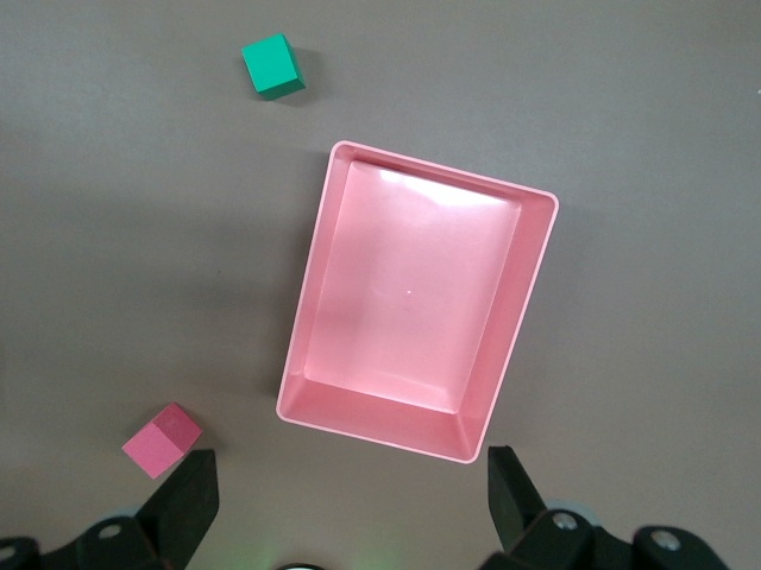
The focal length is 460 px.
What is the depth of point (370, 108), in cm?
54.9
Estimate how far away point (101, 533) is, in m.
0.101
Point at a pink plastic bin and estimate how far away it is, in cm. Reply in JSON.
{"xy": [312, 279], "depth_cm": 52.5}
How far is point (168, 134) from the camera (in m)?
0.562
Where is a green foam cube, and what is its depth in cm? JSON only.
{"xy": [271, 65], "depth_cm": 49.4}
